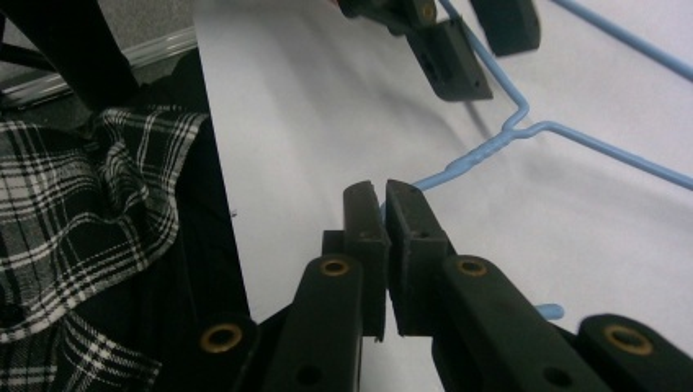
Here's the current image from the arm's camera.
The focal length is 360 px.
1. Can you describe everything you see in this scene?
My black gripper fingers are nearly closed in front of a blue wire-like object with a twisted section, which rests on a plain white surface. Another dark gripper-like tool is at the top of the view. On the left, past the edge of the surface, there is black and white plaid fabric, with a dark object and a grey floor above it.
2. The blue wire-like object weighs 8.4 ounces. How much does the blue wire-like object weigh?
8.4 ounces
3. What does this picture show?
It shows black gripper fingers close to a twisted blue wire-like object on a white surface, with black and white plaid fabric off to the left.
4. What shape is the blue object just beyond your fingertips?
It is thin and wire-like, with a twisted stem that splits into two bent arms.
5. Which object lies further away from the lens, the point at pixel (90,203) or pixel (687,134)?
That would be the point at pixel (90,203).
